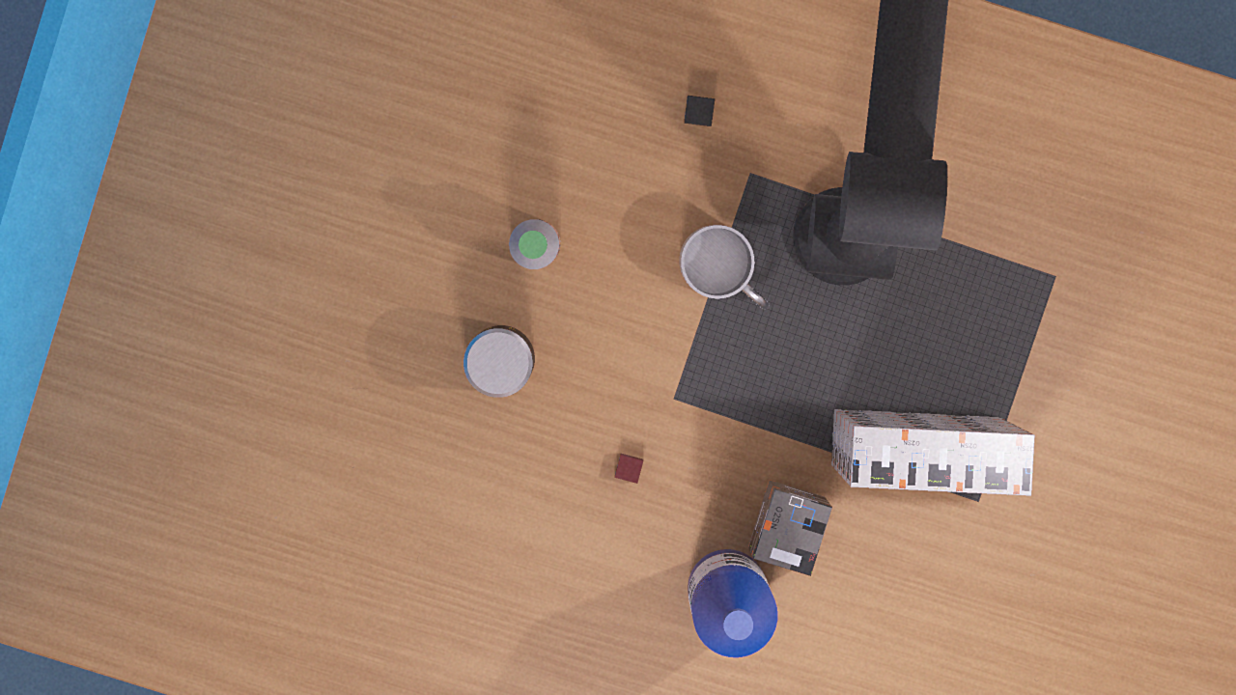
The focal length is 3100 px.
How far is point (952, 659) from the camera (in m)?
3.44
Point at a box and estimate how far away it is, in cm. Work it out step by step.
Pixel: (790, 527)
Endpoints: (778, 565), (801, 489)
Apparent span = √((801 - 778)² + (565 - 489)²) = 79 px
True span ≈ 8.5 cm
Distance from the camera = focal length · true span / apparent span = 3100 · 8.5 / 79 = 333.5 cm
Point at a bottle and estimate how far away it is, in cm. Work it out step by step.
Pixel: (731, 603)
Endpoints: (693, 616), (770, 590)
Apparent span = √((770 - 693)² + (616 - 590)²) = 81 px
True span ≈ 8.4 cm
Distance from the camera = focal length · true span / apparent span = 3100 · 8.4 / 81 = 321.5 cm
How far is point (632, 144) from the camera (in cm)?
342.1
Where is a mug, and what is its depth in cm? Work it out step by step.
Pixel: (719, 264)
Endpoints: (720, 298), (735, 230)
Apparent span = √((735 - 720)² + (298 - 230)²) = 70 px
True span ≈ 7.7 cm
Distance from the camera = focal length · true span / apparent span = 3100 · 7.7 / 70 = 341.0 cm
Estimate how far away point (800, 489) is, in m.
3.43
